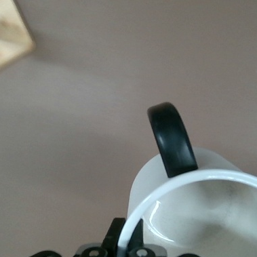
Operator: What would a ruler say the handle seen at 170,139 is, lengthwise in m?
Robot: 0.038 meters.
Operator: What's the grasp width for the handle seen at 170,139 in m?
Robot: 0.016 meters.
